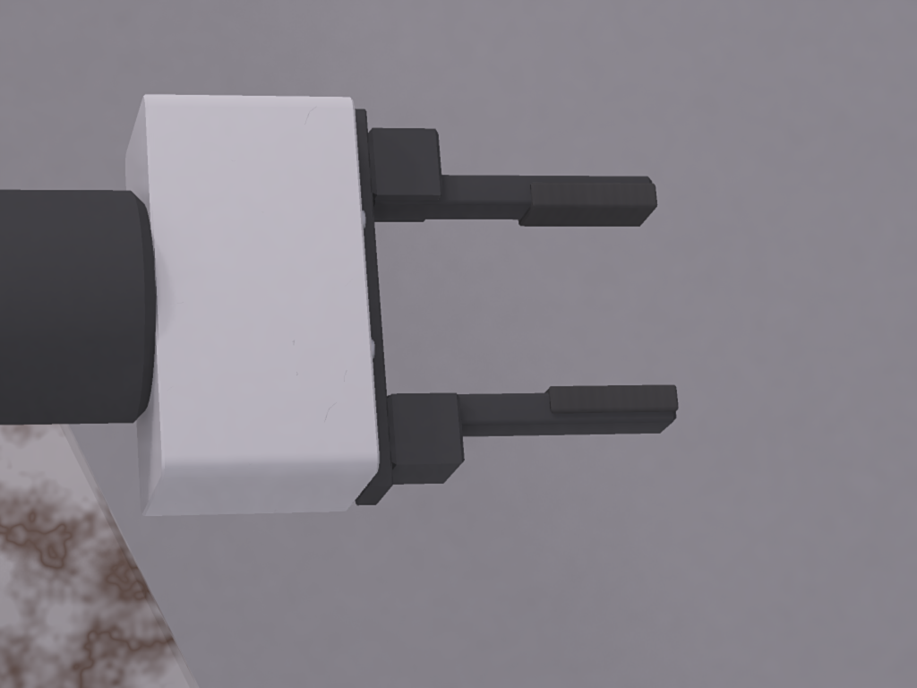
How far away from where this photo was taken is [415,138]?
27.06 inches

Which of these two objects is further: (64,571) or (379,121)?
(379,121)

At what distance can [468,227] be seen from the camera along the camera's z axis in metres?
1.660

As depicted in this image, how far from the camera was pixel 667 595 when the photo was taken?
1593 millimetres

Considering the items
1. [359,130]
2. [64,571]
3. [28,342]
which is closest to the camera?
[28,342]

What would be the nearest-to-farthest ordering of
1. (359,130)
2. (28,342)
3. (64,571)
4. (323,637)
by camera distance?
(28,342) → (359,130) → (64,571) → (323,637)

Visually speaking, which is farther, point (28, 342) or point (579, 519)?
point (579, 519)

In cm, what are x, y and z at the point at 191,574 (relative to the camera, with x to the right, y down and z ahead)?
(-16.1, 13.9, 159.9)

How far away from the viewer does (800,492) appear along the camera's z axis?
1610 mm

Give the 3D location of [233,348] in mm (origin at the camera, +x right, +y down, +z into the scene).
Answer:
(-55, 1, 646)

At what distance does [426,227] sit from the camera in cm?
166.0

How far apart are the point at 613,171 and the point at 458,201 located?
38.88 inches

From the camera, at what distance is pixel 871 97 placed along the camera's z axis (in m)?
1.682

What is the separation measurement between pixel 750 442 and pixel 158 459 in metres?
1.011

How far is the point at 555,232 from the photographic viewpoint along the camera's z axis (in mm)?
1658

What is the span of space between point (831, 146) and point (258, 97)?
1.046 meters

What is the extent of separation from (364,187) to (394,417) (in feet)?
0.201

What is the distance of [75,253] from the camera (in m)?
0.638

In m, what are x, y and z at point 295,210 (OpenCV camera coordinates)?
(-0.040, -0.033, 0.660)

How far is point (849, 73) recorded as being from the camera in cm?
168.7

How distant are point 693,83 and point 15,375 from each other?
1.093 metres

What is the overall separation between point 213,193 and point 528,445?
97.4 centimetres
